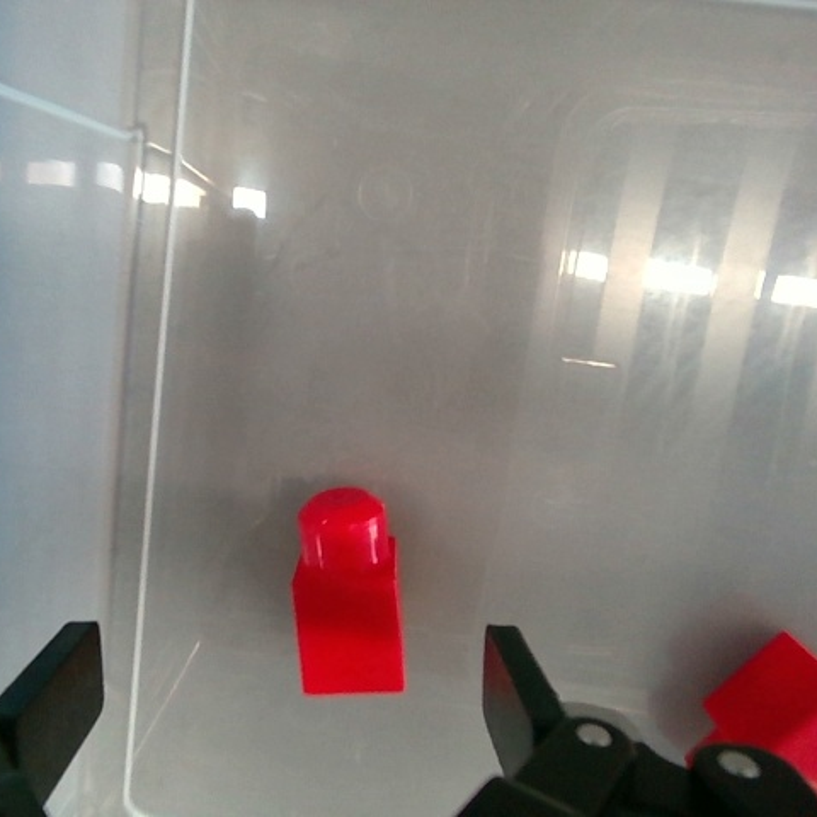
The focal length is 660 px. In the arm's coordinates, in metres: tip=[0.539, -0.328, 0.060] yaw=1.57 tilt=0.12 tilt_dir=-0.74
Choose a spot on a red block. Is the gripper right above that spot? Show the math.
Red block: pixel (346, 591)
Where the gripper would land: (306, 610)
Error right in the picture ≈ 0.012 m
Error up in the picture ≈ 0.005 m
Picture right, in the arm's axes = (cos(yaw), sin(yaw)) = (cos(1.57), sin(1.57)) = (0.001, 1.000)
Picture up, in the arm's axes = (-sin(yaw), cos(yaw)) = (-1.000, 0.001)
Move = error right × picture right + error up × picture up = 0.012 × (0.001, 1.000) + 0.005 × (-1.000, 0.001) = (-0.005, 0.012) m
Goal = tip + move = (0.539, -0.328) + (-0.005, 0.012) = (0.534, -0.316) m
Distance to move = √((-0.005)² + 0.012²) = 0.013 m
Lined up (within 0.02 m)? 0.013 < 0.02, so yes
